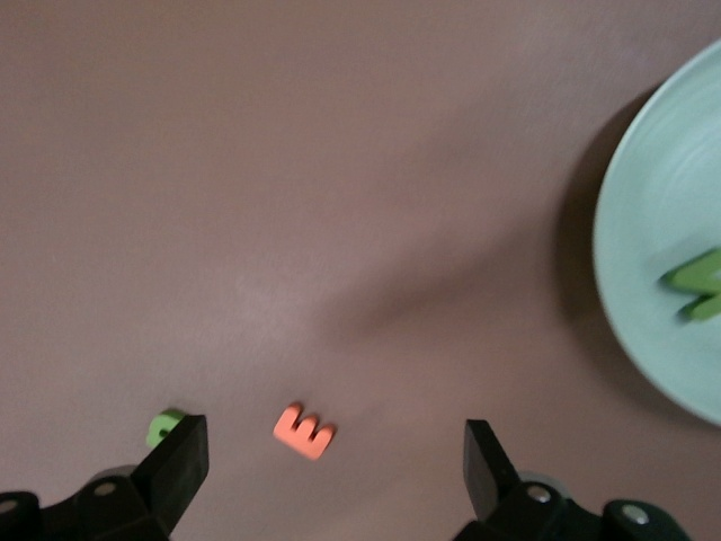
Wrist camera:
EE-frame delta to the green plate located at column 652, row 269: Right by 0.162 meters, up by 0.059 meters, forward by 0.069 meters
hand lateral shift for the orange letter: Left by 0.024 meters
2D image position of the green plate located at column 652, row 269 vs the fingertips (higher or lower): Higher
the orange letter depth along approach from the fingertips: 0.086 meters
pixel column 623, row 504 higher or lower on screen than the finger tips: Lower
